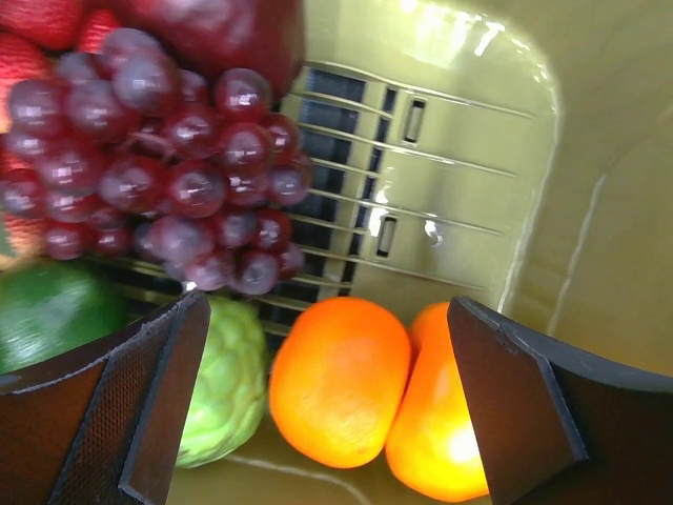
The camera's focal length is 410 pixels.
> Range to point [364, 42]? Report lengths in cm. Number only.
20.8
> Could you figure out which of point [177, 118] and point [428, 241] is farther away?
point [428, 241]
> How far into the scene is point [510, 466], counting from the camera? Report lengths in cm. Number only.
10.0
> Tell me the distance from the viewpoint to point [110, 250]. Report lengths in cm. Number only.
19.3
